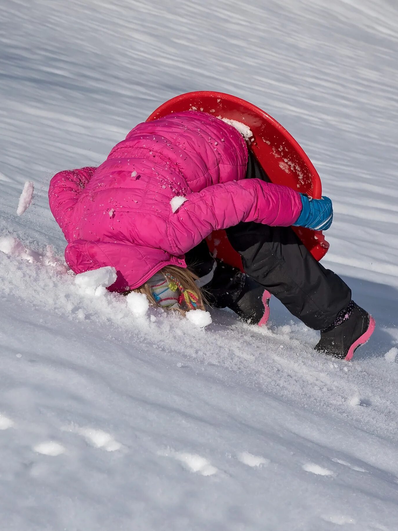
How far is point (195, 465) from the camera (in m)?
5.228
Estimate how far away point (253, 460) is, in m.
5.272
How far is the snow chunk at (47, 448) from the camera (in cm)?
518.9
